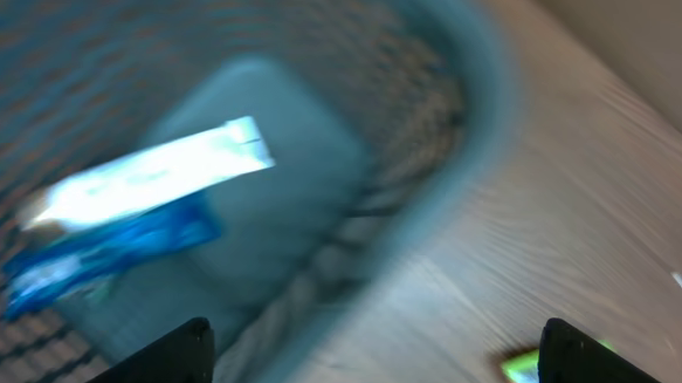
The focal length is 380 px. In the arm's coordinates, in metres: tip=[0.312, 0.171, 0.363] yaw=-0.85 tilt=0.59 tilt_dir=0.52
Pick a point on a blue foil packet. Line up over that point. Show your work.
Blue foil packet: at (49, 272)
Going straight down, the gripper lands at: (342, 293)
Offset right in the image ≈ -0.267 m
Offset up in the image ≈ -0.001 m
Image right, in the arm's axes = (cos(yaw), sin(yaw)) = (cos(-0.85), sin(-0.85)) = (0.660, -0.751)
Image up, in the arm's axes = (-sin(yaw), cos(yaw)) = (0.751, 0.660)
Move = offset right · image right + offset up · image up = -0.267 · (0.660, -0.751) + (-0.001) · (0.751, 0.660) = (-0.177, 0.200) m
Target = tip + move = (0.312, 0.171) + (-0.177, 0.200) = (0.135, 0.371) m
Length of the move = √((-0.177)² + 0.200²) = 0.267 m
Lined up already (within 0.02 m)? 0.267 ≥ 0.02, so no
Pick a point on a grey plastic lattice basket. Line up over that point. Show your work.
Grey plastic lattice basket: at (364, 74)
Going straight down, the gripper lands at: (342, 293)
Offset right in the image ≈ 0.020 m
Offset up in the image ≈ 0.170 m
Image right, in the arm's axes = (cos(yaw), sin(yaw)) = (cos(-0.85), sin(-0.85)) = (0.660, -0.751)
Image up, in the arm's axes = (-sin(yaw), cos(yaw)) = (0.751, 0.660)
Move = offset right · image right + offset up · image up = 0.020 · (0.660, -0.751) + 0.170 · (0.751, 0.660) = (0.141, 0.097) m
Target = tip + move = (0.312, 0.171) + (0.141, 0.097) = (0.453, 0.268) m
Length of the move = √(0.141² + 0.097²) = 0.171 m
Lined up already (within 0.02 m)? 0.171 ≥ 0.02, so no
